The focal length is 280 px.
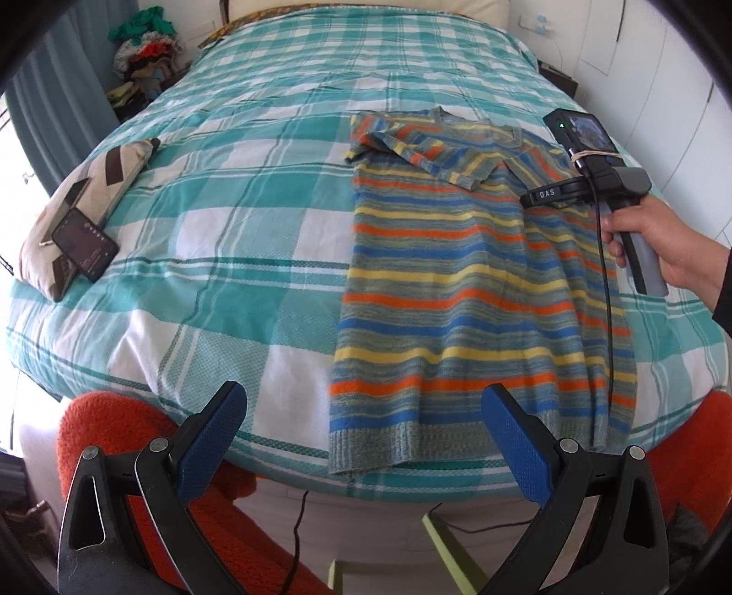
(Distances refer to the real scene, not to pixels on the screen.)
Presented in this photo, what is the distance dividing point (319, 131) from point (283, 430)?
0.418m

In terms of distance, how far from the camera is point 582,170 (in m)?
0.195

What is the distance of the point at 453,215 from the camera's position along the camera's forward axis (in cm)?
28.5

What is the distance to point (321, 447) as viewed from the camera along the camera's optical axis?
0.589 feet

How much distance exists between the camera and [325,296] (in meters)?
0.246

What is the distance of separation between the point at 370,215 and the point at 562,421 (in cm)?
26.8

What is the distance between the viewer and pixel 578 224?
0.286m

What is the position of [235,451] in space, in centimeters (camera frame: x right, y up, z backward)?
(-9.6, -11.4, -17.8)

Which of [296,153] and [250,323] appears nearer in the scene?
[250,323]

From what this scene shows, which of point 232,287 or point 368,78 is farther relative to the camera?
point 368,78

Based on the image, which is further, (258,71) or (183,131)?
(258,71)

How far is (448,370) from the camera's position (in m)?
0.195

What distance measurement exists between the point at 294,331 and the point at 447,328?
0.410ft

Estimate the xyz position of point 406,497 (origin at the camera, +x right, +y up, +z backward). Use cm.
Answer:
(3.2, -14.4, -17.0)

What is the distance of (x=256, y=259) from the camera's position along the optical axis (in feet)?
0.875

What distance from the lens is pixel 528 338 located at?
0.208 metres

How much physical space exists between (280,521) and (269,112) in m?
0.918

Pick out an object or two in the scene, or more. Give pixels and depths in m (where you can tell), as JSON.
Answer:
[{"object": "patterned pillow", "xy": [83, 202]}, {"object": "striped knit sweater", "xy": [476, 284], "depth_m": 0.228}, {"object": "phone", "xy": [85, 243]}, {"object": "bed", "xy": [256, 220], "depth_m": 0.292}]
